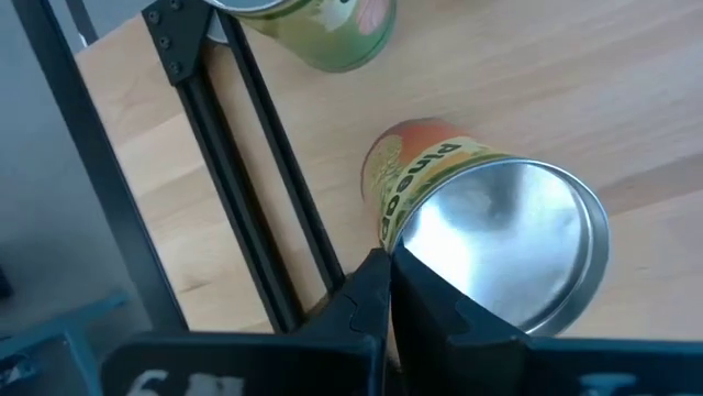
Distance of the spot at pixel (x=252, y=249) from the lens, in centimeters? roughly 27.8 centimeters
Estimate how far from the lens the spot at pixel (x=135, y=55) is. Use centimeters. roughly 29.6 centimeters
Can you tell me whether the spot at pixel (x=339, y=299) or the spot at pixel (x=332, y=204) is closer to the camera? the spot at pixel (x=339, y=299)
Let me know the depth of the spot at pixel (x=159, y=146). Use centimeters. roughly 30.4 centimeters
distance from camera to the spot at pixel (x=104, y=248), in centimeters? roughly 145.8 centimeters
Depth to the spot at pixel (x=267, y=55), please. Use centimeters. roughly 22.4 centimeters
